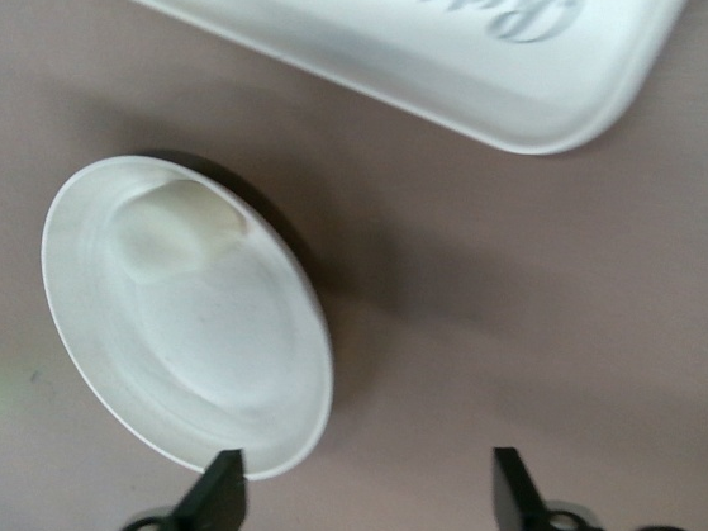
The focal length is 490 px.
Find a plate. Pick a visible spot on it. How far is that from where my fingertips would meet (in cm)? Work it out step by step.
Where the fingertips would meet: at (368, 463), depth ≈ 16.4 cm
Plate: at (185, 307), depth ≈ 29.7 cm
Forward = object depth - fingertip depth = 29.7 - 16.4 = 13.3 cm
Right of the fingertips ≈ -12.0 cm
Down from the fingertips ≈ -4.6 cm
Straight-line distance = √(forward² + right² + down²) = √(13.3² + (-12.0)² + (-4.6)²) = 18.5 cm
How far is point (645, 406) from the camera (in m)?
0.221
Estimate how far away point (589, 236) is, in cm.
20.3
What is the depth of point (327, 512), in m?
0.329
